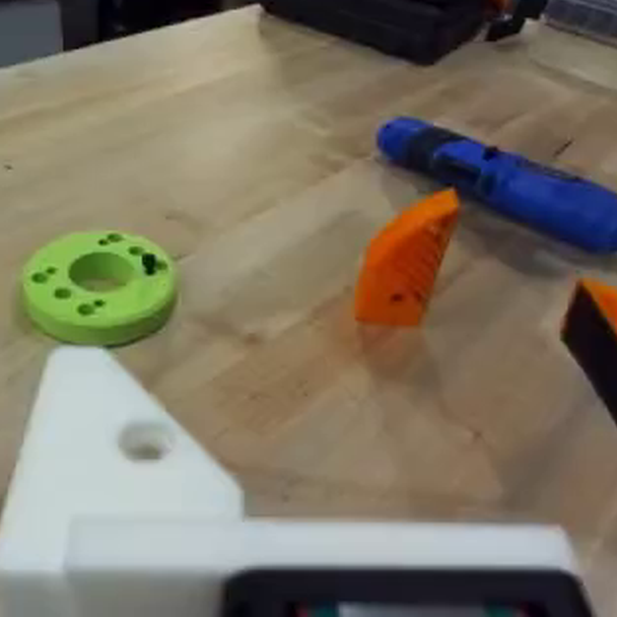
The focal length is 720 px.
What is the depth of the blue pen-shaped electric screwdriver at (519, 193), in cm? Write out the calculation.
Physical size ≈ 4.3 cm
Edge pixels: (510, 216), (533, 162)
Apparent size = √((533 − 510)² + (216 − 162)²) = 59 px
Depth = focal length × physical size / apparent size = 720 × 4.3 / 59 = 52.5 cm
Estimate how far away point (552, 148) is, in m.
0.661
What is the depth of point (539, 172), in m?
0.527
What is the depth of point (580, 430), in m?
0.385
